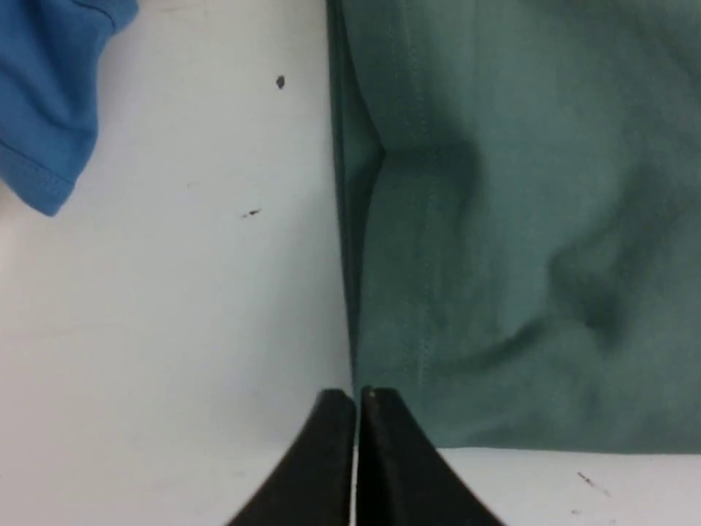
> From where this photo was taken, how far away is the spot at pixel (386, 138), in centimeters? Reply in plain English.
In this image, the depth of the spot at pixel (386, 138) is roughly 22.6 centimetres.
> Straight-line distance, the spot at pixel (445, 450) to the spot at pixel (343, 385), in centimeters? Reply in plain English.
Measured in 3D, the distance from the spot at pixel (445, 450) to the spot at pixel (343, 385) is 4.3 centimetres.
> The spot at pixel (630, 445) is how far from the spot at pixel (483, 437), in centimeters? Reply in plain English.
The distance of the spot at pixel (483, 437) from the spot at pixel (630, 445) is about 5.1 centimetres.
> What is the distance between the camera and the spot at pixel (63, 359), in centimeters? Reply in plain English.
The distance between the camera and the spot at pixel (63, 359) comes out to 24.4 centimetres.
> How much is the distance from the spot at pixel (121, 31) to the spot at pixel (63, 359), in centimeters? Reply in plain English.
The spot at pixel (121, 31) and the spot at pixel (63, 359) sit about 12.0 centimetres from each other.
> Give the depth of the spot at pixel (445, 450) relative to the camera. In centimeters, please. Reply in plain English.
The distance between the lens and the spot at pixel (445, 450) is 23.7 centimetres.
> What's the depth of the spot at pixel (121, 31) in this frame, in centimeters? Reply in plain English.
As far as I can tell, the spot at pixel (121, 31) is 22.8 centimetres from the camera.
